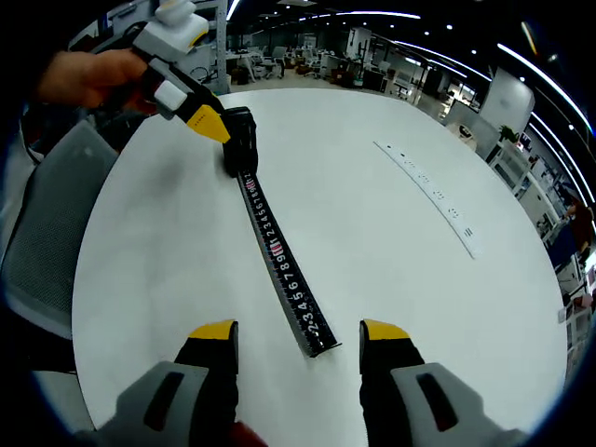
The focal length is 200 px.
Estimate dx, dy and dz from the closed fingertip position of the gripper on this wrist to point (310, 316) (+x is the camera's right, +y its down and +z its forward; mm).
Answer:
(3, 7, 20)

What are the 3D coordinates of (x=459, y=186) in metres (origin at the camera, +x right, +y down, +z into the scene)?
(0.349, -0.095, 0.327)

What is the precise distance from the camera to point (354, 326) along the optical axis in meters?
0.16

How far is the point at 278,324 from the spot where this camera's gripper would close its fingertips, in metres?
0.04

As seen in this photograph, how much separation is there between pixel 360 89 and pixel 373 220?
480.7 centimetres

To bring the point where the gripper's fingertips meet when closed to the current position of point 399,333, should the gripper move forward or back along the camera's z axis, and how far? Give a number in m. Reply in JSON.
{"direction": "back", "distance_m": 0.046}

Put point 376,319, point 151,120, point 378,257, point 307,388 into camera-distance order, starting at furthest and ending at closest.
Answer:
point 151,120 → point 378,257 → point 376,319 → point 307,388

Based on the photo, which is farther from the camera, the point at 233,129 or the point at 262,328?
the point at 233,129

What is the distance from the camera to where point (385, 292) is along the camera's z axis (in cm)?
17.9

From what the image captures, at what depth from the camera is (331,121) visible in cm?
40.6

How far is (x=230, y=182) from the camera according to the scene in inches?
9.85

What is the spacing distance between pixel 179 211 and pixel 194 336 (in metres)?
0.18

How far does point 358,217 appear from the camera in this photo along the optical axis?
9.21 inches

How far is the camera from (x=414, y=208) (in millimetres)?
258

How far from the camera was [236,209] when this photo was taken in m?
0.22

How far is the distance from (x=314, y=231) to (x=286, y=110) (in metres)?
0.37

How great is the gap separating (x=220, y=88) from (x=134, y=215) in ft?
3.19

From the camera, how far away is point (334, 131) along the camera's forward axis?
0.37 meters

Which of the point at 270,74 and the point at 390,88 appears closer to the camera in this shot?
the point at 270,74

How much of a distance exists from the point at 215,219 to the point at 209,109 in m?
0.12

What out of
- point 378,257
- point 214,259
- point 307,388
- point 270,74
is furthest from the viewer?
point 270,74

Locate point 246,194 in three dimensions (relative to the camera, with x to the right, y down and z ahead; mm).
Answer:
(-66, -42, 226)

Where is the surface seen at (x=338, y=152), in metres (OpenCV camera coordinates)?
(0.063, -0.134, 0.320)

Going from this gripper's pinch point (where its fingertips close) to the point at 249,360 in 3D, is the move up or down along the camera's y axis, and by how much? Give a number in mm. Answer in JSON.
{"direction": "down", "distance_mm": 46}

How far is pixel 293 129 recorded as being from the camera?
358 millimetres

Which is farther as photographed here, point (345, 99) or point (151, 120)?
point (345, 99)

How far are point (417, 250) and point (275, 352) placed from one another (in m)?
0.20
